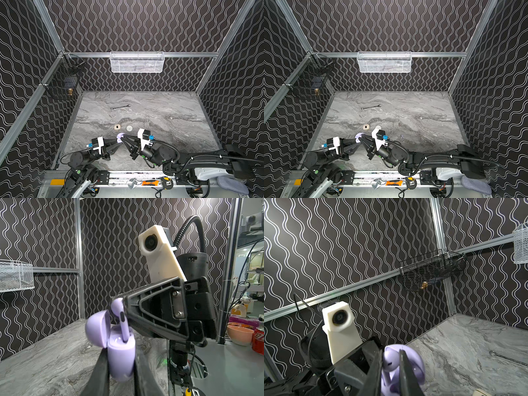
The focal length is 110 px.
Q1. Which is more close to camera, the earbud seen at <123, 328> or the point at <158, 250>?
A1. the earbud seen at <123, 328>

Q2. please estimate depth for the open lavender case seen at <119, 357>
Roughly is fine. Don't use digits.
A2. seventy-four millimetres

Q3. Please give distance of the earbud seen at <123, 328> from the point at <200, 305>. Roughly is fine. Don't use digits.
A3. ninety-six millimetres

